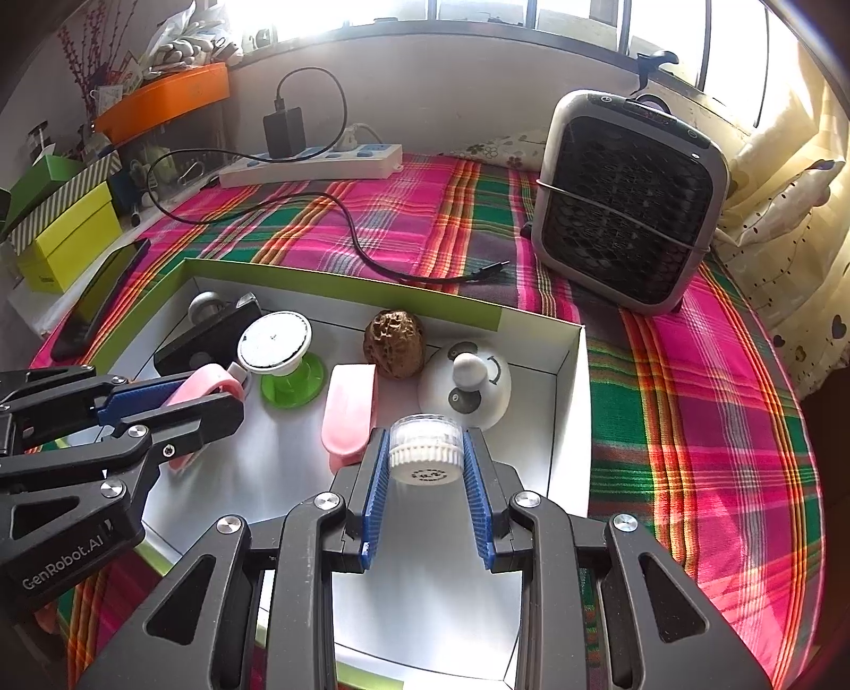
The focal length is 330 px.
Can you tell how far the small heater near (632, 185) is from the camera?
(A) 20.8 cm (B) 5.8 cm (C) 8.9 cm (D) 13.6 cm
(D)
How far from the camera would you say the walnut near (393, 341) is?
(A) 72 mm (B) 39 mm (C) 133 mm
(C)
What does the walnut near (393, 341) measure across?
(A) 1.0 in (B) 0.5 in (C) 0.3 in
(A)
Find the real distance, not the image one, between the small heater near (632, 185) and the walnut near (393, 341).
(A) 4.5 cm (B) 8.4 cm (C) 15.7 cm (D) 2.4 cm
(C)
